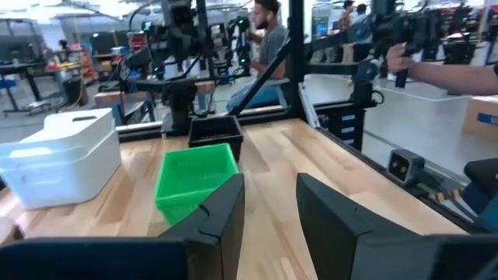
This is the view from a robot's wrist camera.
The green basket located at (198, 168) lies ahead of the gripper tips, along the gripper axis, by 33 cm.
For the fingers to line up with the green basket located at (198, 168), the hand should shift 11 cm to the left.
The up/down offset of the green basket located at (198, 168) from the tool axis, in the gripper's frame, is 15 cm down.
